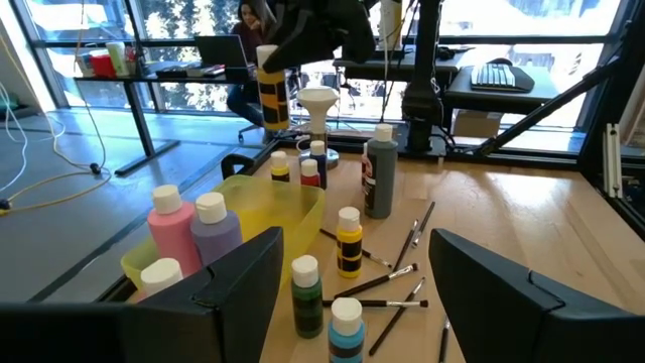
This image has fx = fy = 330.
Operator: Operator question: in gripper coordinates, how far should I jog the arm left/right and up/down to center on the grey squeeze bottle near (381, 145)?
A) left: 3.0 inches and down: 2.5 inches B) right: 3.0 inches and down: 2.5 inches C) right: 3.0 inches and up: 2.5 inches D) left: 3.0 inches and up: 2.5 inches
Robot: B) right: 3.0 inches and down: 2.5 inches
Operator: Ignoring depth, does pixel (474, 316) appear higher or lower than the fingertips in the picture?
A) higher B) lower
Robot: B) lower
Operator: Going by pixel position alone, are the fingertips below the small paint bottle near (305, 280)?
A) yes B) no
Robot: B) no
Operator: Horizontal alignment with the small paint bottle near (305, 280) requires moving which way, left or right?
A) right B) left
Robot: B) left
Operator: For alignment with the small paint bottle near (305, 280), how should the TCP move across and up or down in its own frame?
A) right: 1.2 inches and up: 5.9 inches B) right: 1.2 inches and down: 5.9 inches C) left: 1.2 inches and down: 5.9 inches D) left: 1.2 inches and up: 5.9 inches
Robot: C) left: 1.2 inches and down: 5.9 inches
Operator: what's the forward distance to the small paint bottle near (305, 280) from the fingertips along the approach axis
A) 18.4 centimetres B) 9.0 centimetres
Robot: A) 18.4 centimetres
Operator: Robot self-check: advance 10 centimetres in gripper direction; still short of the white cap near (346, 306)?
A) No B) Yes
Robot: B) Yes
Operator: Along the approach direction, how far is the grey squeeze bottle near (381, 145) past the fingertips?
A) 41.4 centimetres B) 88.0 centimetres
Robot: A) 41.4 centimetres
